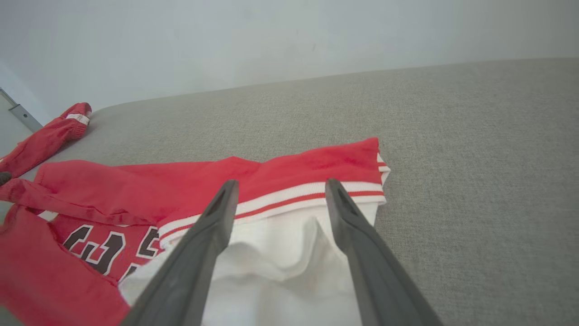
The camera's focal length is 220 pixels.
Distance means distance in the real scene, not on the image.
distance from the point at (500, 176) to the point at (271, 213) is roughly 7 in
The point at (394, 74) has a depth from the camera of 12 in.
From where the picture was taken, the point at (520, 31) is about 15 in away.
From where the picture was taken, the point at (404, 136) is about 8 in away.
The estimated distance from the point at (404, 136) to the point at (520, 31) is 16 in.
